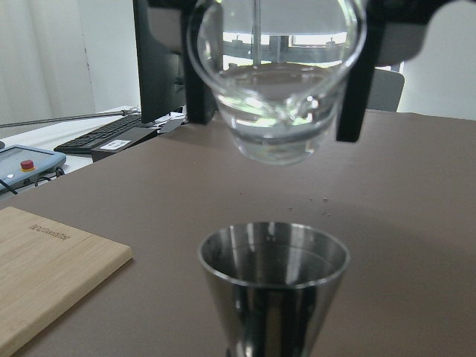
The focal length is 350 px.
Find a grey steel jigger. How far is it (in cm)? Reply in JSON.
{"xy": [275, 273], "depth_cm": 12.6}
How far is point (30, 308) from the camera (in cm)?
33.6
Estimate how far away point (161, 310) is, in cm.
35.6
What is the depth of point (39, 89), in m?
2.326
